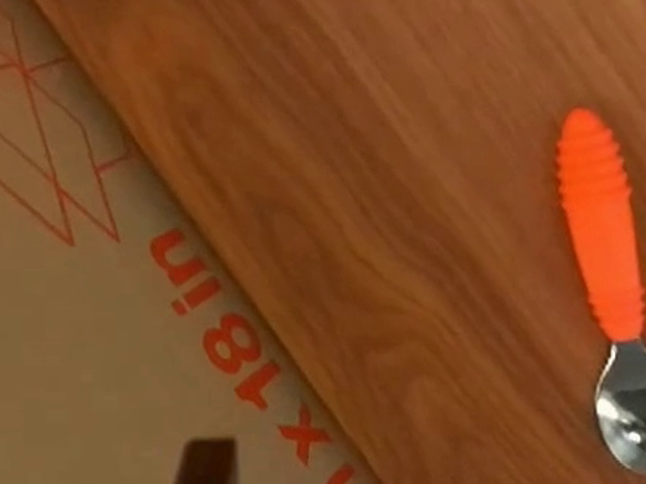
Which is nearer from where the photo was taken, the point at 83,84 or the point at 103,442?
the point at 103,442

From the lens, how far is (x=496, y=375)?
0.428 m

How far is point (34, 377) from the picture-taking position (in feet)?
1.206

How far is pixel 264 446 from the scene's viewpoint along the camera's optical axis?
43.0cm

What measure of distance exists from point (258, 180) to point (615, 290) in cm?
14.6

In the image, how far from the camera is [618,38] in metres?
0.382

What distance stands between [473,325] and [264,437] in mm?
96

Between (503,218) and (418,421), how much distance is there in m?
0.095

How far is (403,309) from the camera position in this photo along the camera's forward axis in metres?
0.428

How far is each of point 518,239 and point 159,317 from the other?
0.143 meters

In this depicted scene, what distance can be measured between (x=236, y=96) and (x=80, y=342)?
0.377 ft

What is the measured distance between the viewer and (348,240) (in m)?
0.429

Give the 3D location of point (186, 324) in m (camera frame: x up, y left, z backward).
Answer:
(-0.034, 0.055, -0.435)

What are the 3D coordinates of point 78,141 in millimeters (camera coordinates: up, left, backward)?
(40, 99, -446)

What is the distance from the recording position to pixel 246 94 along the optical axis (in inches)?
16.99

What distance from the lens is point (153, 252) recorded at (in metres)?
0.443

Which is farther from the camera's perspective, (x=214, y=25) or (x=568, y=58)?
(x=214, y=25)

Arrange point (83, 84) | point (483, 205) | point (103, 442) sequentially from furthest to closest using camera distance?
point (83, 84) → point (483, 205) → point (103, 442)

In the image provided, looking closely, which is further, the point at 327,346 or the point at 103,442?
the point at 327,346

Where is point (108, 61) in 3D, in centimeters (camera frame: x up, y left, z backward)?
(7.2, 8.7, -45.1)

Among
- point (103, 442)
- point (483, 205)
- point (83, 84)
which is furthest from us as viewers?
point (83, 84)

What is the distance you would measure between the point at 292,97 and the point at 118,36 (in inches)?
3.07

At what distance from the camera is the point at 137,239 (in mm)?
441
